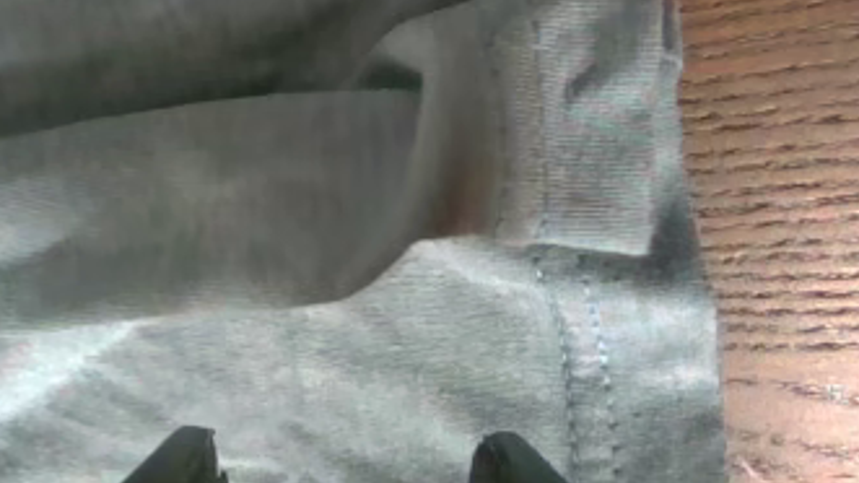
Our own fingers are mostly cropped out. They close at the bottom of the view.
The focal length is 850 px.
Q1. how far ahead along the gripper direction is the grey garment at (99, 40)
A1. 2 in.

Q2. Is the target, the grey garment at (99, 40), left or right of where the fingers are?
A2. Left.

